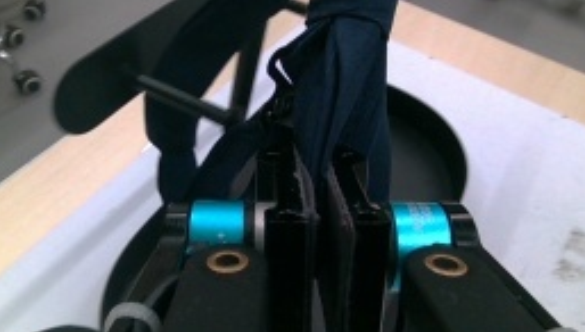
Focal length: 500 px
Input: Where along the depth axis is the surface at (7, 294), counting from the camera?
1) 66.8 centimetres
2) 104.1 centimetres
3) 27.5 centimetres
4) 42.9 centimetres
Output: 3
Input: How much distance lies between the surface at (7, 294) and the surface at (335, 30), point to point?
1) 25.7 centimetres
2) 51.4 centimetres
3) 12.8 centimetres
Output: 1
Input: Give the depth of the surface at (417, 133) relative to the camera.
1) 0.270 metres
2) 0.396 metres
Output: 2
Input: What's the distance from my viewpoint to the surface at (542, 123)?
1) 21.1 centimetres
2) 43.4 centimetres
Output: 2
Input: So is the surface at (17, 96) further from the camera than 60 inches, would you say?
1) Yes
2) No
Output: 2
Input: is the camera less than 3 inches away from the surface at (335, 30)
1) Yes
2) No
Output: 2
